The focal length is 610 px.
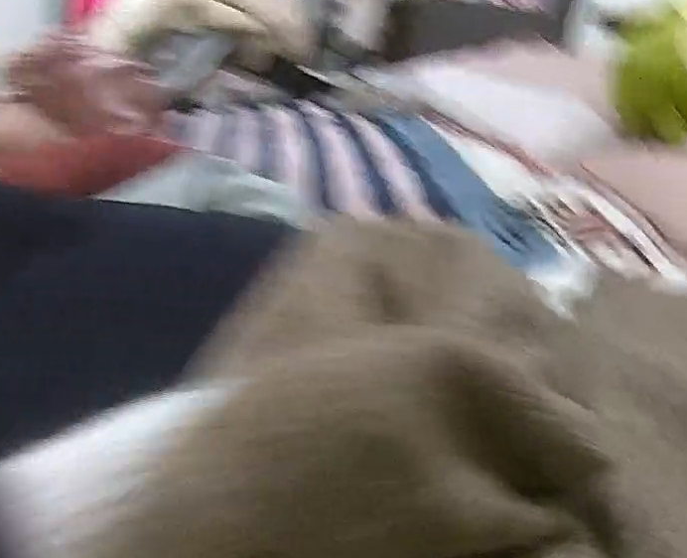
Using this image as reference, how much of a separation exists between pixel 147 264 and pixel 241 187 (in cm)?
17.0

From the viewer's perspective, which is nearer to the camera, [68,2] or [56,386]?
[56,386]

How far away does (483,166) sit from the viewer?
872mm

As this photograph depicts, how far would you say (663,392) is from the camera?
11.40 inches

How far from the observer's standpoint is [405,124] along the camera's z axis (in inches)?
44.13

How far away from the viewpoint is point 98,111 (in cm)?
90.0

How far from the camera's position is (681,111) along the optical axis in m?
0.70

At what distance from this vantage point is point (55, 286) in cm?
29.1

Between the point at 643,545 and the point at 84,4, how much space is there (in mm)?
2817

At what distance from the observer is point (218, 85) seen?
5.890ft

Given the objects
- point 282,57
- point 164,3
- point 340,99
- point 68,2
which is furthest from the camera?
point 68,2

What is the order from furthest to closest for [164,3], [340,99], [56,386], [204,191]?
[164,3]
[340,99]
[204,191]
[56,386]

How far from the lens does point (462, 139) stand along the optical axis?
1.02 m

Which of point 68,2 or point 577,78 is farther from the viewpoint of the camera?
point 68,2

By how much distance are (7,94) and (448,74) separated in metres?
0.83

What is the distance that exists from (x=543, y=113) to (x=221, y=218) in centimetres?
73.3

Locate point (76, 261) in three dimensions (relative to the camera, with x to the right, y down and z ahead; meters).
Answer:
(-0.142, -0.016, 0.304)

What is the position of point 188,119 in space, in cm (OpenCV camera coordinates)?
(-32.8, -33.8, 121.0)

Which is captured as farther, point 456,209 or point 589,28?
point 589,28

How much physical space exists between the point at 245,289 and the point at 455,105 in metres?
0.91

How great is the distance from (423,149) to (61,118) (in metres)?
0.58

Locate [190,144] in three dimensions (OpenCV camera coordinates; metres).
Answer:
(-0.264, -0.235, 1.001)

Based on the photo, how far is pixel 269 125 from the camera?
3.673 ft
